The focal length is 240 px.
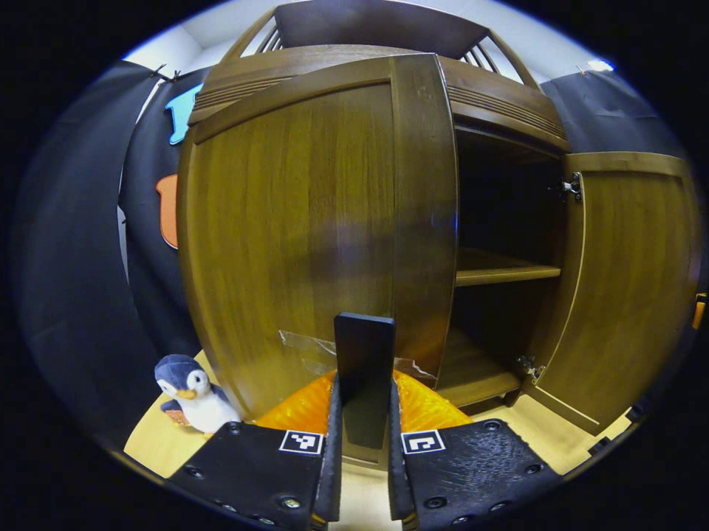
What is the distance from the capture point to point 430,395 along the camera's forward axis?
0.10m

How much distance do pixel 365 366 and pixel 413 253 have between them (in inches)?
3.01

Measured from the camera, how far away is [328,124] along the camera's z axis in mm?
133

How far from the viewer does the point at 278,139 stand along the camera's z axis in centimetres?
14.9

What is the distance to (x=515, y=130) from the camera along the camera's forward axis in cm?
20.5

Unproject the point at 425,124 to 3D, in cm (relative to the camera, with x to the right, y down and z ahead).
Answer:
(4.0, -9.6, 11.3)

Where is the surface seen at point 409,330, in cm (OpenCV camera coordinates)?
(3.6, 4.9, 14.6)

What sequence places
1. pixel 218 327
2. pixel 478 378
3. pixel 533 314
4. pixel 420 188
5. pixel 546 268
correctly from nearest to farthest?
pixel 420 188 < pixel 218 327 < pixel 546 268 < pixel 533 314 < pixel 478 378

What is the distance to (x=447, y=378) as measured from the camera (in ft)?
1.38

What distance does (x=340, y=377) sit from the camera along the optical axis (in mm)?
112

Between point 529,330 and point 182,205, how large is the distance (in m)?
0.58

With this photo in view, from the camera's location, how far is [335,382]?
0.376 ft

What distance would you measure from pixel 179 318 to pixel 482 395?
921mm

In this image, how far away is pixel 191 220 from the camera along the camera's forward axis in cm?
19.9

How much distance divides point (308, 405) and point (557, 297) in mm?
403

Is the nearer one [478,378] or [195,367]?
[195,367]

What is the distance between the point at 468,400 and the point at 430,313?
366 mm

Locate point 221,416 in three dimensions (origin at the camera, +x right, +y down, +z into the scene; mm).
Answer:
(-252, 312, 295)

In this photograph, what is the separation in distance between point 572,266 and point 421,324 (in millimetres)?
308

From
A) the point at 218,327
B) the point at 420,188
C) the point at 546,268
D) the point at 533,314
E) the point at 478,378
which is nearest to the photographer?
the point at 420,188

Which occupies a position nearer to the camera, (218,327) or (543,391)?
(218,327)

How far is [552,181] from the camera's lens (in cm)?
25.8
